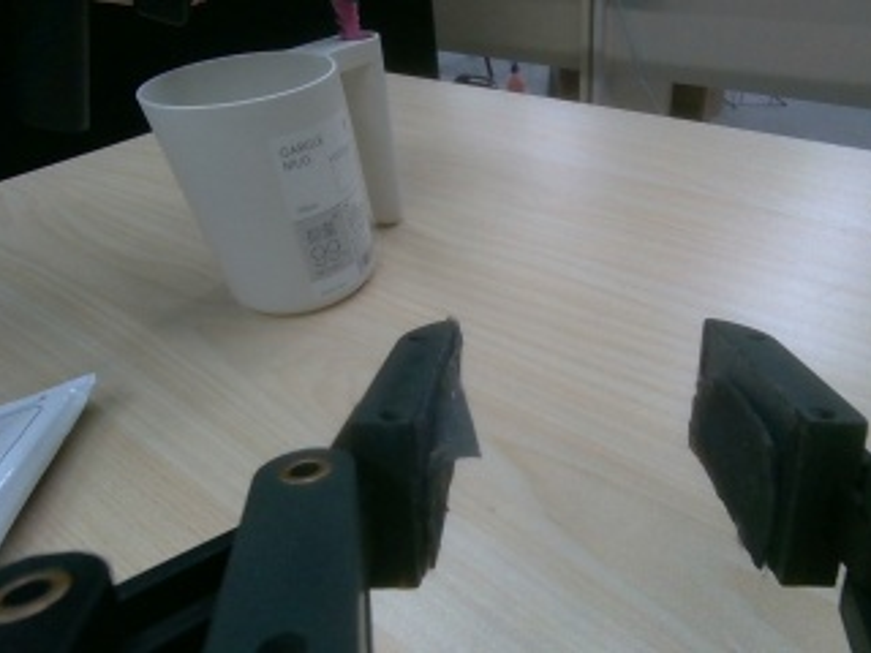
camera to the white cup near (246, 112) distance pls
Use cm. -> Maybe 21.0 cm.
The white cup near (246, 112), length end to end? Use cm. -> It's about 11.7 cm long.
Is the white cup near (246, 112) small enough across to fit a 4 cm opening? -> No.
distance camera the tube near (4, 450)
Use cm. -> Somewhere near 18.8 cm.
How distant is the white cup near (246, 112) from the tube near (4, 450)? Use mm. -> Estimated: 136 mm.
